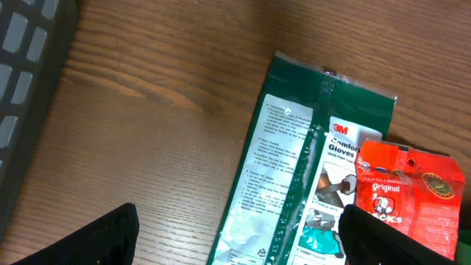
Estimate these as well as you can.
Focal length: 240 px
Question: If a robot told to pick up whichever of the red snack packet at (411, 179) or the green pack is on the left grabbed the wrong one, which did it grab? Format: JSON
Answer: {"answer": "the red snack packet"}

Question: Is the left half of the image free of the green pack? Format: JSON
Answer: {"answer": "yes"}

Question: From which side should air be blown at the red snack packet at (411, 179) to move it toward the photo's middle, right or left? Format: JSON
Answer: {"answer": "right"}

